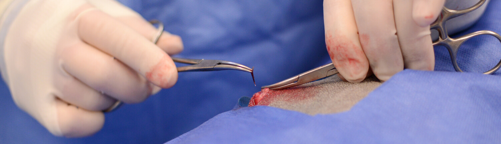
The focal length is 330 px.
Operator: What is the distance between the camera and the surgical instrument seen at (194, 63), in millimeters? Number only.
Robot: 232
